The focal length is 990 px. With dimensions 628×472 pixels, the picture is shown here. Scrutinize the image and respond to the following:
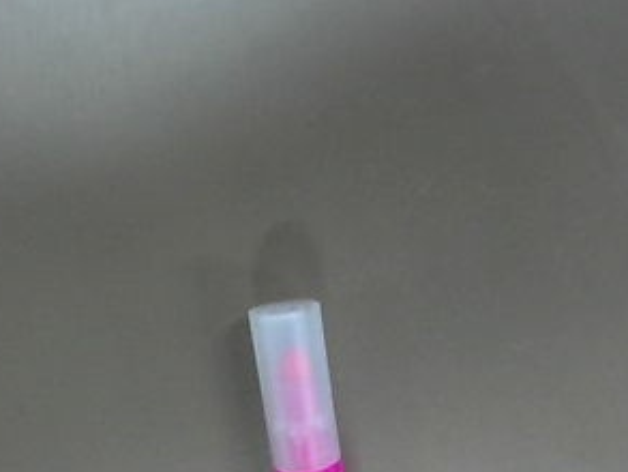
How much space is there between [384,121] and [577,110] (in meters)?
0.04

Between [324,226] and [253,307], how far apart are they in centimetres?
2.5

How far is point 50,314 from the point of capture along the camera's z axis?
9.00 inches

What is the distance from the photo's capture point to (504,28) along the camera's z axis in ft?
0.69

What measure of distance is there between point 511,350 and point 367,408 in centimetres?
3.5

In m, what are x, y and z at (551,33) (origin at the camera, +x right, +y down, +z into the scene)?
(0.049, -0.042, 0.211)

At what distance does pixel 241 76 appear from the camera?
0.711 feet

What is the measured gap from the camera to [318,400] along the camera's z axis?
220mm

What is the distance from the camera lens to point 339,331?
224 millimetres

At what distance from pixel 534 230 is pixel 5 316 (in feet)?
0.40

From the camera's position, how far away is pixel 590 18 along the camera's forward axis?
21.0 cm

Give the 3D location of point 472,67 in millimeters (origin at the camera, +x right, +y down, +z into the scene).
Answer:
(33, -35, 213)

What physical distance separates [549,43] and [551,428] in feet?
0.28

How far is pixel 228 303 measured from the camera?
22.5 cm

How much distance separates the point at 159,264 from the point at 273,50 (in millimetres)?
54

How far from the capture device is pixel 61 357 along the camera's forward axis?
0.23 m

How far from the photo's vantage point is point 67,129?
0.22 meters

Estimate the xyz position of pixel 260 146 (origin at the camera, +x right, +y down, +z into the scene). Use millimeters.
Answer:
(-12, -19, 219)
